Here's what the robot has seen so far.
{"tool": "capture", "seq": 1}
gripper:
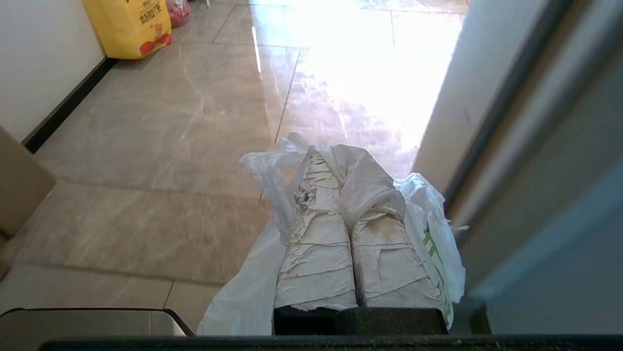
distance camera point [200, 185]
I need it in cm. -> approx. 93.7 cm
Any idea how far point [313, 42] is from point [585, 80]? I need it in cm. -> approx. 133.3 cm
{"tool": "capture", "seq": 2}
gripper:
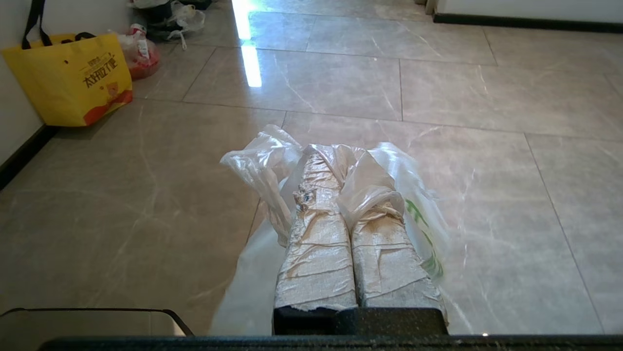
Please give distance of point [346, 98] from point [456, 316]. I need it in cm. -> approx. 81.8 cm
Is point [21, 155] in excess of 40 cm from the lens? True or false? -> true
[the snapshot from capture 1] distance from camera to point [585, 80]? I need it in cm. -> approx. 24.9 cm
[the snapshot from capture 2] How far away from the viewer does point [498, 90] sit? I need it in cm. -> approx. 123.6 cm
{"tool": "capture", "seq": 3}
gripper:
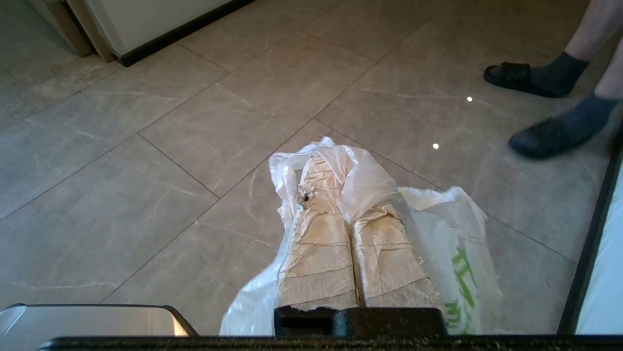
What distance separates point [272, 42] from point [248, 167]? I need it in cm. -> approx. 70.1 cm
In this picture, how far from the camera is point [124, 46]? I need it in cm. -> approx. 124.1 cm
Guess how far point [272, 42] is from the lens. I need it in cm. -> approx. 137.4 cm
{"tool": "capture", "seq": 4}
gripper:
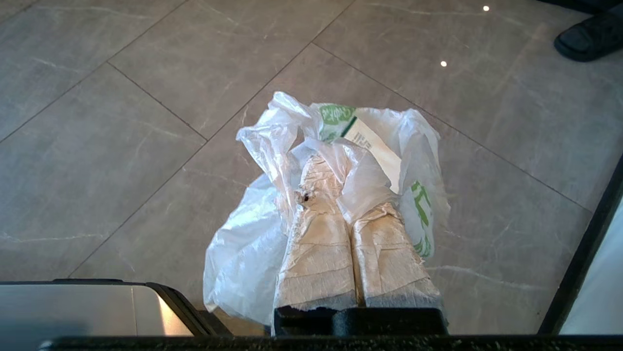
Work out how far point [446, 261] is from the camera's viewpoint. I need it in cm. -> approx. 68.4 cm
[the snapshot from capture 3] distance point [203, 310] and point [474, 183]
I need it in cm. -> approx. 80.4 cm
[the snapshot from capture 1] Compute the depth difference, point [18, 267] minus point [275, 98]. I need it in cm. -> approx. -41.1 cm
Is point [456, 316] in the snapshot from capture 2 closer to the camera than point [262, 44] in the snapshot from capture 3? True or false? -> true
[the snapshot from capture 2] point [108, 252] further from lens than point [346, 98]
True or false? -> false
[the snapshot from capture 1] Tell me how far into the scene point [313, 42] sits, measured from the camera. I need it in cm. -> approx. 144.9 cm
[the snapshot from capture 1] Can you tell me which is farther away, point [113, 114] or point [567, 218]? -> point [113, 114]
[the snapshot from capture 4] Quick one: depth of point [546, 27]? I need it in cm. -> approx. 94.6 cm
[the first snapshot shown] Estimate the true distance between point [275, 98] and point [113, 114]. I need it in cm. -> approx. 59.4 cm
